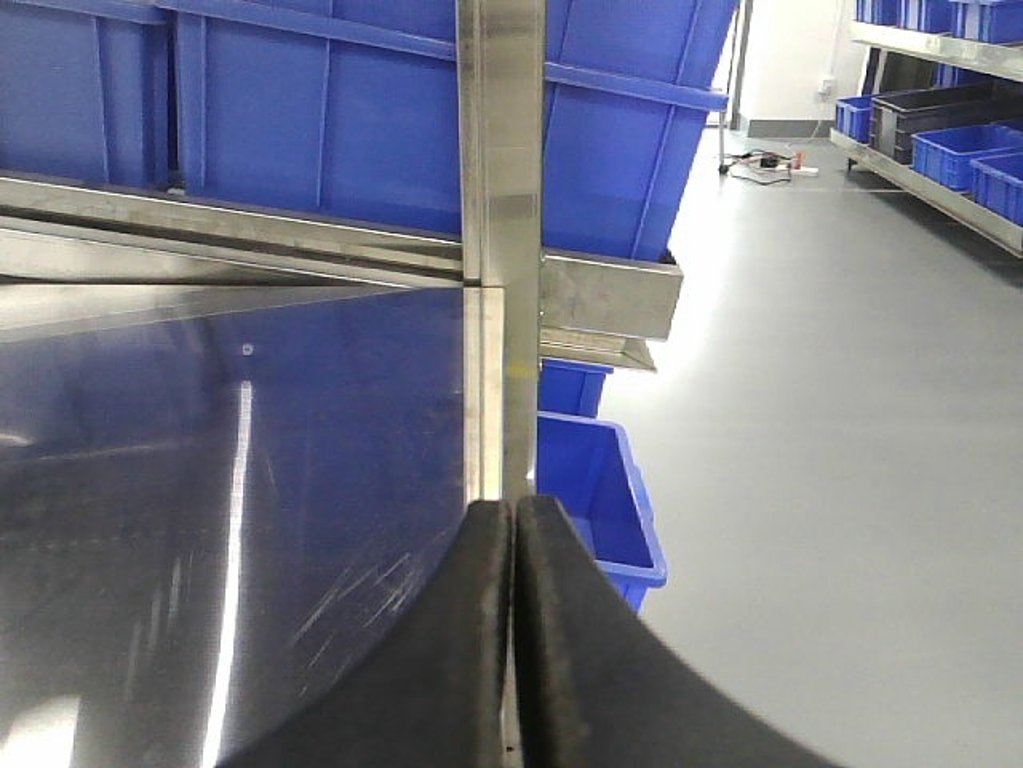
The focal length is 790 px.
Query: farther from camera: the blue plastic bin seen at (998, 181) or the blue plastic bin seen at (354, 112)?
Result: the blue plastic bin seen at (998, 181)
